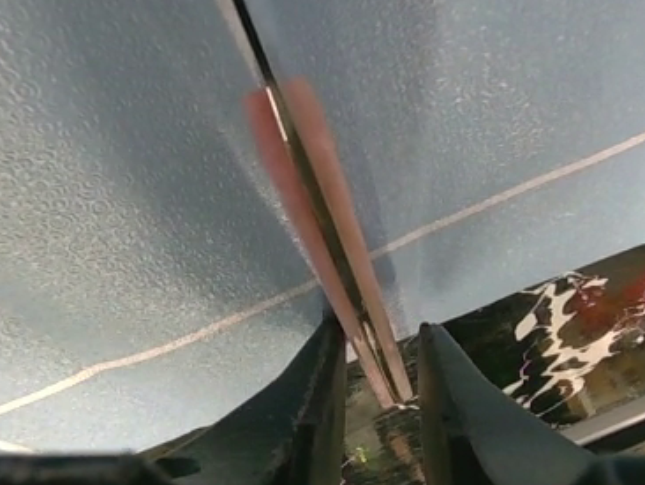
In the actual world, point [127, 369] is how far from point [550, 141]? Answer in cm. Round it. ~9 centimetres.
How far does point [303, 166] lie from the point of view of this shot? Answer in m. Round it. ~0.11 metres.
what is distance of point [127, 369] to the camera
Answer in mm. ~139 millimetres.
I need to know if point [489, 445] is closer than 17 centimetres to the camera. Yes.
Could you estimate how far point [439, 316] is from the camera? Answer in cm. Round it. ~16 centimetres.
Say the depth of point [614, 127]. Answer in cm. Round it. ~12 centimetres.
